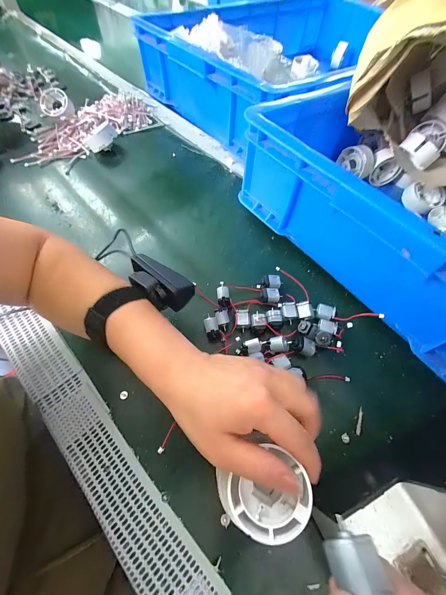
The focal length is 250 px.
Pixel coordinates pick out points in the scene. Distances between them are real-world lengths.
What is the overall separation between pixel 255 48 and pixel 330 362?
0.521 m

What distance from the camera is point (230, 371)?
0.615ft

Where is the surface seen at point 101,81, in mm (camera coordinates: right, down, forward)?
(-273, -487, 566)

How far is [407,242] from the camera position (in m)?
0.213

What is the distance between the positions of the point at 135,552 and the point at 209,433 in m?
0.153

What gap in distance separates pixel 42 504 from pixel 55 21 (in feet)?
5.447

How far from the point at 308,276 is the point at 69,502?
37.1cm

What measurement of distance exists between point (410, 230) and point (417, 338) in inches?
5.05

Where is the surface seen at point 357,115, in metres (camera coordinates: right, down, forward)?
(0.185, -0.250, 0.345)

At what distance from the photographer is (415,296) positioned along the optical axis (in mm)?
257

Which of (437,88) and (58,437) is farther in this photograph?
(437,88)

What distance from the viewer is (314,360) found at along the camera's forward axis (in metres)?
0.295

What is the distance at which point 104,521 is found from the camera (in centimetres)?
22.0

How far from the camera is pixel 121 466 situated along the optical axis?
241 mm

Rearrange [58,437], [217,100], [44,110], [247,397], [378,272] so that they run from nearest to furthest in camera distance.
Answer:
[247,397], [58,437], [378,272], [217,100], [44,110]

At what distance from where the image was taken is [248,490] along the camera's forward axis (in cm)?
17.3

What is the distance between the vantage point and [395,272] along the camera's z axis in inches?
10.46

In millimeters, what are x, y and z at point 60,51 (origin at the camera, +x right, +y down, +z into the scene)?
(-415, -628, 641)

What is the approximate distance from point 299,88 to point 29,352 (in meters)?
0.475

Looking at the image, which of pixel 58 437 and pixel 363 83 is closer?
pixel 58 437

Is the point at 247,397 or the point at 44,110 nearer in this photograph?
the point at 247,397

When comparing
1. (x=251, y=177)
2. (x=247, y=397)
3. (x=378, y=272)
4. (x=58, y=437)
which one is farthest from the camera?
(x=251, y=177)

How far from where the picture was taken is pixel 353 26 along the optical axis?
70.9 centimetres
